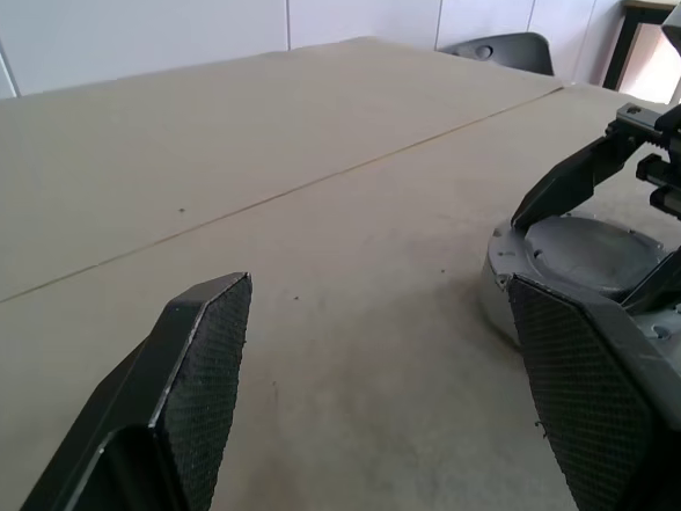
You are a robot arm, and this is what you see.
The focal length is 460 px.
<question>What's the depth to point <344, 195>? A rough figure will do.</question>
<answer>roughly 13in</answer>
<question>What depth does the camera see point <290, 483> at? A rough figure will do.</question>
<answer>roughly 6in</answer>
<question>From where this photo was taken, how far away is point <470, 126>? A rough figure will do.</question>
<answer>roughly 18in</answer>
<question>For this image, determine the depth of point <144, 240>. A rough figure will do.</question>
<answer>roughly 11in</answer>
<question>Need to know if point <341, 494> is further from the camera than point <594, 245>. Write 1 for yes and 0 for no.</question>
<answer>0</answer>
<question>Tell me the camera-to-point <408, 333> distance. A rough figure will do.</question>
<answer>roughly 9in</answer>
